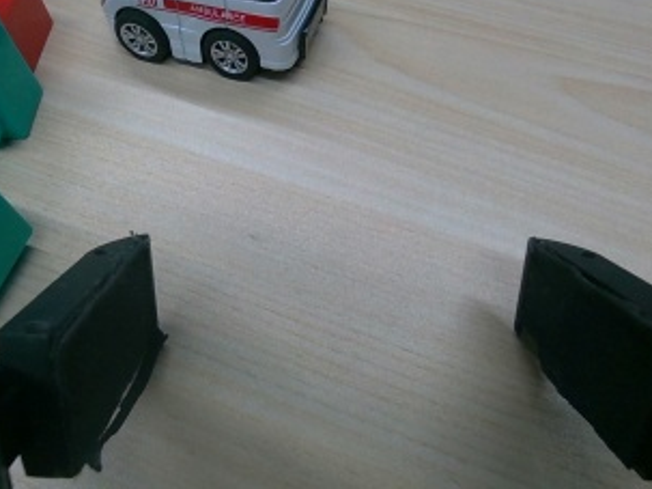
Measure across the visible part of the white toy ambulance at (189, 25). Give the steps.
Real span ~ 6.0 cm
Endpoints: (112, 25), (317, 25)
Span in pixels = 317 - 112 = 205 px
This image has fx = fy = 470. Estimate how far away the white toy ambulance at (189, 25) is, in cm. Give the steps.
Distance from the camera = focal length * real span / span in pixels = 470 * 6.0 / 205 = 13.8 cm
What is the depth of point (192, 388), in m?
0.096
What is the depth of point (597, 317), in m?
0.068
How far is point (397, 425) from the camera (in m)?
0.093
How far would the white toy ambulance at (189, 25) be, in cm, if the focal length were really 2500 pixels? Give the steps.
Distance from the camera = focal length * real span / span in pixels = 2500 * 6.0 / 205 = 73.2 cm
